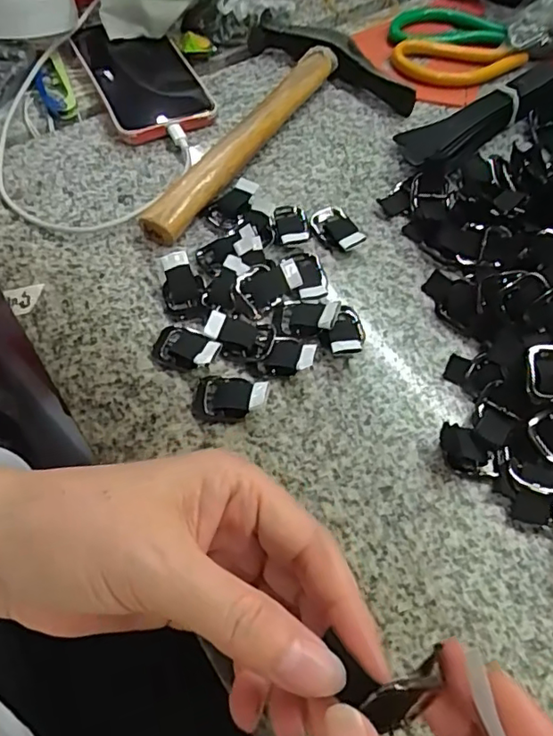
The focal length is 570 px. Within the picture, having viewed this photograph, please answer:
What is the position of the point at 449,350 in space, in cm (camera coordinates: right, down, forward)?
(9.6, -1.0, 31.6)

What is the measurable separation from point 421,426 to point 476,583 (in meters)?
0.078

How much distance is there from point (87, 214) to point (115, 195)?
0.077ft

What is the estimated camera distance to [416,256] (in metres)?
0.351

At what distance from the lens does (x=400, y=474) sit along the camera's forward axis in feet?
0.908

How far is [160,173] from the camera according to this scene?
391 mm

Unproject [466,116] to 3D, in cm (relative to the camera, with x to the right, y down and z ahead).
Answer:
(13.3, -17.7, 39.7)

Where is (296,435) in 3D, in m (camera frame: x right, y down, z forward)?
(0.010, 0.034, 0.287)

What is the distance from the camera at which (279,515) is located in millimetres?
194

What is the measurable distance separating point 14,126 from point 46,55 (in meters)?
0.072

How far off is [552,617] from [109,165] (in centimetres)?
37.3

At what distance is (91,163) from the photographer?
39.5cm

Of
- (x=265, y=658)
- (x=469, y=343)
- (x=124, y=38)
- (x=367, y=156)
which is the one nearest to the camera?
(x=265, y=658)

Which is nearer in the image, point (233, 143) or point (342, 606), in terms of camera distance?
point (342, 606)

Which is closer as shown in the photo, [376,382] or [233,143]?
[376,382]

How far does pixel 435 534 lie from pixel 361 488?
3.9cm

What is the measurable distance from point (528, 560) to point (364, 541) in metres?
0.074

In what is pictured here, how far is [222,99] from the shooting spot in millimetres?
433

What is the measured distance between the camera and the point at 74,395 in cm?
29.7

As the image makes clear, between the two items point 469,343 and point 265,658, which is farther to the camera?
point 469,343

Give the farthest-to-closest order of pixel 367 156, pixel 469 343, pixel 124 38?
pixel 124 38 → pixel 367 156 → pixel 469 343

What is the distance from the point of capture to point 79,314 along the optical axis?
325mm

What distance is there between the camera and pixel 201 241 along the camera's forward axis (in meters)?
0.357
